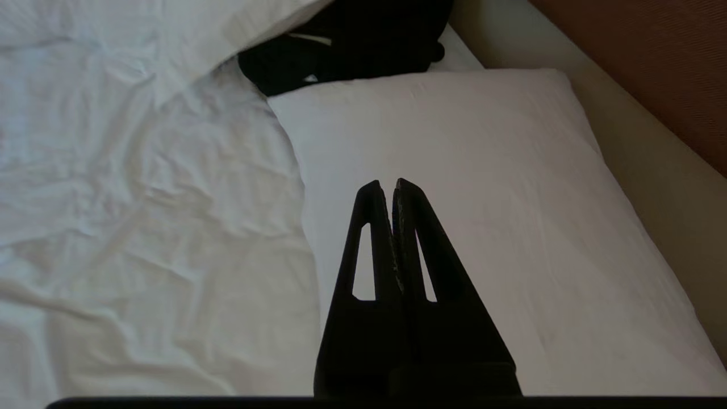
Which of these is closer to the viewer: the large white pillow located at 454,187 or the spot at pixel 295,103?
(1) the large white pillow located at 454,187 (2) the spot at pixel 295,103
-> (1)
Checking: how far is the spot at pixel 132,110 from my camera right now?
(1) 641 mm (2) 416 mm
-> (1)
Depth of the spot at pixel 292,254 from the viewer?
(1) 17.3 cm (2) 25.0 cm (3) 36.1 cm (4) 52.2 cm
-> (4)
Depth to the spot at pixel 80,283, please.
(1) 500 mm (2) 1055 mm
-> (1)
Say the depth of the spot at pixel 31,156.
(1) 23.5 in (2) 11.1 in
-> (1)
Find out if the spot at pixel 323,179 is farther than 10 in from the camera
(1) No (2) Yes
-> (2)
